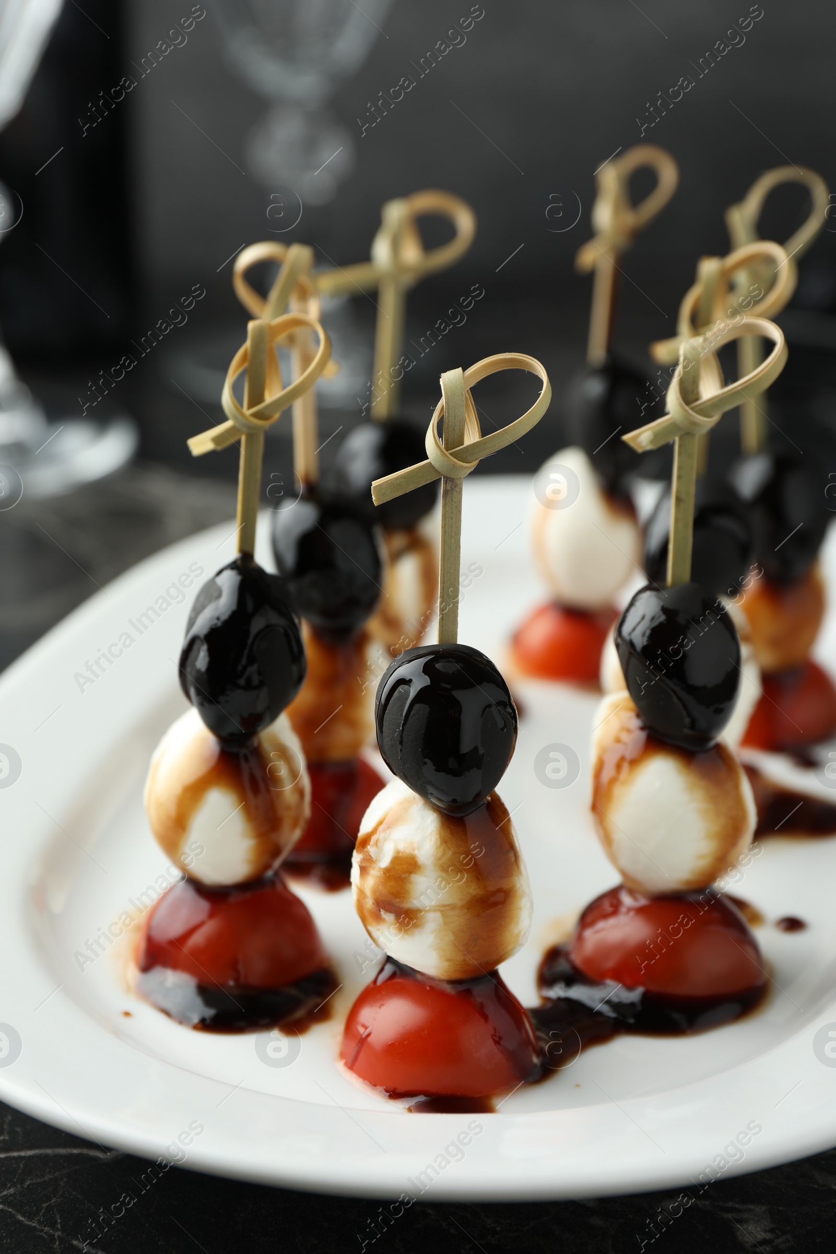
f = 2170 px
Q1. width check, the mozzarella ball at x=667, y=805 vs 0.01 meters: is it wider
Answer in JSON.
A1. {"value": true}

Q2. width check, the glossy black olive at x=242, y=650 vs 0.03 meters: is it wider
Answer in JSON.
A2. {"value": false}

Q3. what length is the cherry tomato at x=439, y=1036
Report lengths in meters. Answer in JSON.
A3. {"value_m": 0.025}

Q4. I'm curious how long the glossy black olive at x=242, y=650 is. Report lengths in meters. Answer in JSON.
A4. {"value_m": 0.025}

